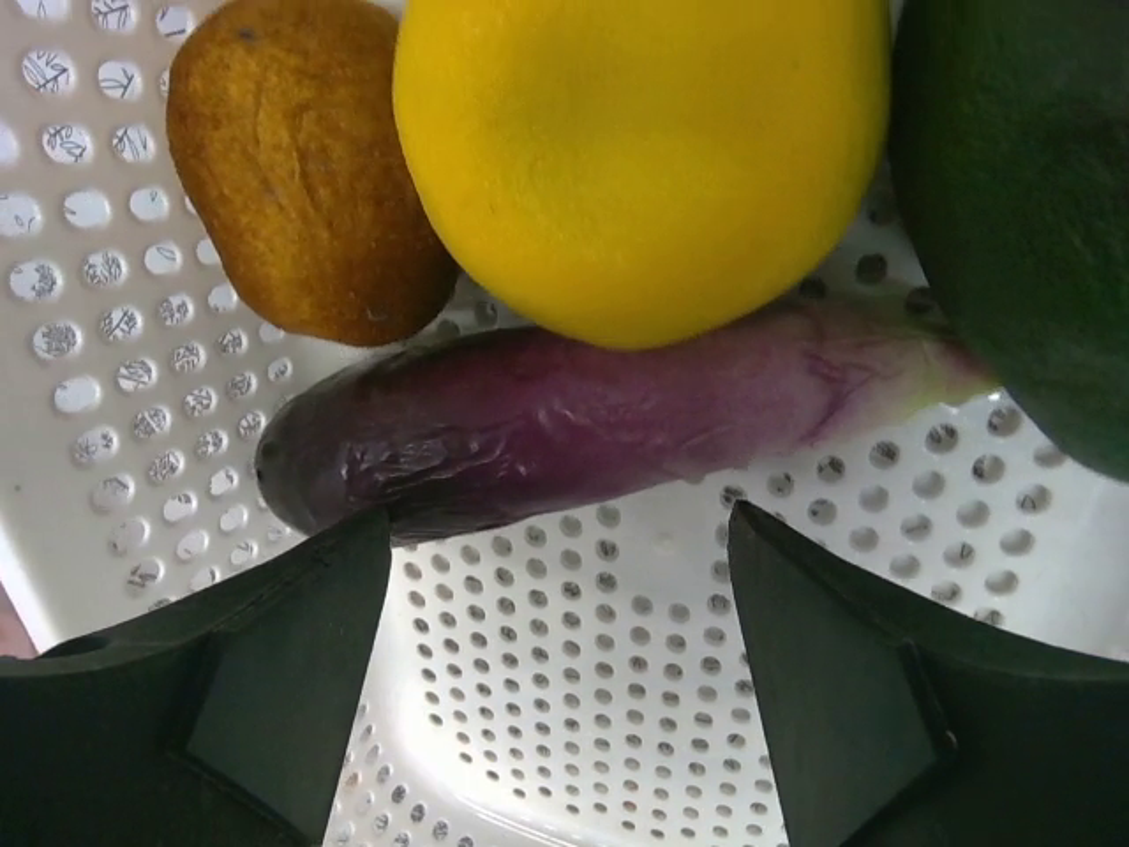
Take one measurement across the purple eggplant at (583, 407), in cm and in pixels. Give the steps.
Actual size ~ 14.8 cm
Endpoints: (258, 483), (923, 328)
Size in the image = sqrt((923 - 258)**2 + (483 - 328)**2) = 683 px
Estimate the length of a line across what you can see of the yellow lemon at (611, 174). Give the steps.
Actual size ~ 6.8 cm
Endpoints: (411, 174), (872, 174)
Size in the image = 872 - 411 = 461 px
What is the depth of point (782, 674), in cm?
11.3
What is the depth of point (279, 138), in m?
0.118
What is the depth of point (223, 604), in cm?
9.0
